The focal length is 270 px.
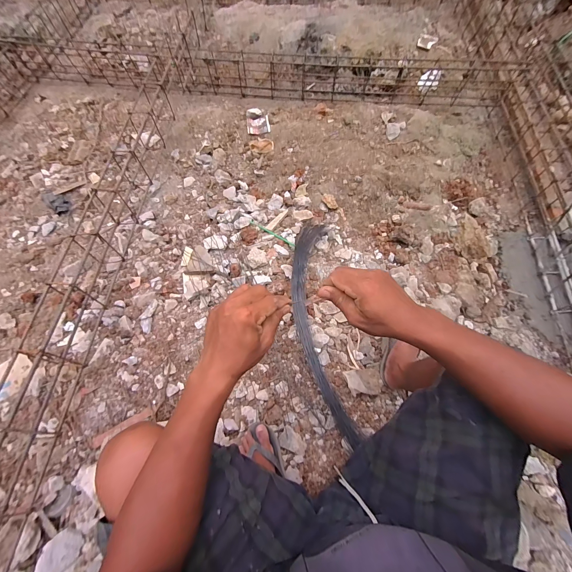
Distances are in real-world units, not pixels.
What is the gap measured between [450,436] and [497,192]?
1.234m

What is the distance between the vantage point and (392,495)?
45.4 cm

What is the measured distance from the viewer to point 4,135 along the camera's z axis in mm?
1360

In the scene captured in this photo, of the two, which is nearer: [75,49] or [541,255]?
[541,255]

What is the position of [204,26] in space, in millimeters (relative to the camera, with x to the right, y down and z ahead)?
(-431, -1376, 1451)

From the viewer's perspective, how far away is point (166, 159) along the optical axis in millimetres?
1208

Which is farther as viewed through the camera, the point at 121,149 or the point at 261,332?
the point at 121,149

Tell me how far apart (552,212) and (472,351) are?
3.911ft

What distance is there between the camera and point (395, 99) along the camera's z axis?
144.3cm

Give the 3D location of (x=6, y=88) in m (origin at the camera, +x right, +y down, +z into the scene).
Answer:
(-1.473, -1.041, 1.443)

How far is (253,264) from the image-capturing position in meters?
0.983

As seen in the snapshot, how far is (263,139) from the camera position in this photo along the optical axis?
125.2cm

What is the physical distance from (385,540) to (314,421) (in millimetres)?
391

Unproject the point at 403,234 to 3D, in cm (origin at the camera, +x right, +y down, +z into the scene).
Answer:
(43.2, -18.9, 100.5)

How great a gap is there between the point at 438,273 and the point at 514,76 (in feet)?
3.614

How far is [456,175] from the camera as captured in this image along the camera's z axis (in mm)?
1145

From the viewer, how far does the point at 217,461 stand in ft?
1.324

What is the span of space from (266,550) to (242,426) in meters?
0.397

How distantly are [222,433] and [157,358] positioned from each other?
0.997ft

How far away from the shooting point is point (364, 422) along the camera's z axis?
0.744 metres

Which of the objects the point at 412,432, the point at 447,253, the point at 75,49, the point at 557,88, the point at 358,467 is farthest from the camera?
the point at 75,49

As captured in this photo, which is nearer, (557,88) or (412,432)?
(412,432)

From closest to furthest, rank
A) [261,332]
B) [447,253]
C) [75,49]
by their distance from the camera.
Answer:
[261,332], [447,253], [75,49]
